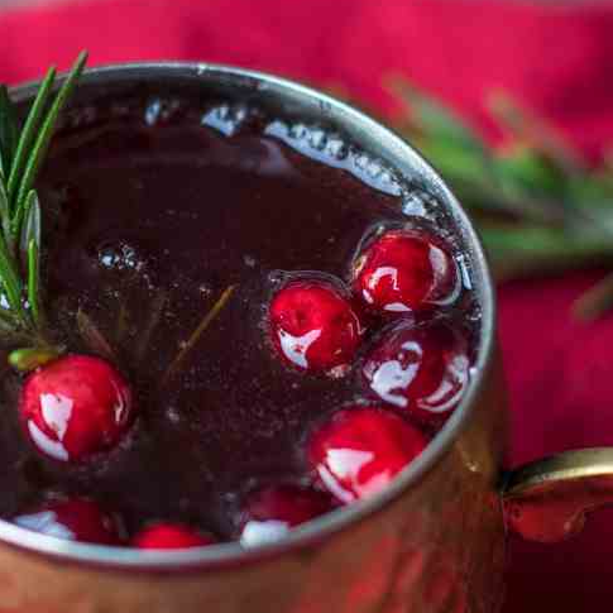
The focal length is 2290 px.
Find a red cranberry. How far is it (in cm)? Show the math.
Pixel: (362, 451)
Edges: (312, 469), (420, 431)
Apparent size = √((420 - 312)² + (469 - 431)²) = 114 px
Actual size ≈ 1.5 cm
Distance from the camera = focal length · actual size / apparent size = 2290 · 1.5 / 114 = 30.1 cm
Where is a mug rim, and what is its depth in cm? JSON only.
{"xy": [211, 551], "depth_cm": 27.7}
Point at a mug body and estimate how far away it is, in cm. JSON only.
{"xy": [162, 594], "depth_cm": 27.9}
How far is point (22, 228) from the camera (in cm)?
32.2
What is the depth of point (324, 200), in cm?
34.2
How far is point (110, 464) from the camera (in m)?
0.301
